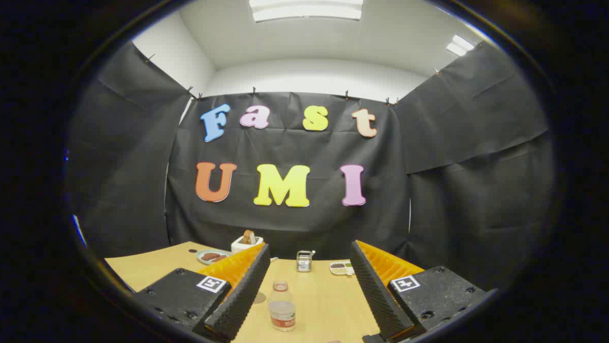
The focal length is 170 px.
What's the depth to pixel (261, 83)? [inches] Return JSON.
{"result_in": 66.3}
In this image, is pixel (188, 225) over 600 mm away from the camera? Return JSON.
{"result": true}
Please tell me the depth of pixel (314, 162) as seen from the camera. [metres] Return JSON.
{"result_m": 1.110}
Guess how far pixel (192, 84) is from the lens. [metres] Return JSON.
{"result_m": 1.573}
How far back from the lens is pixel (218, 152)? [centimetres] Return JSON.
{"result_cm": 115.2}
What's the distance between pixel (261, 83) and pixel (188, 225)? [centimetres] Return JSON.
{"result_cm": 182.9}
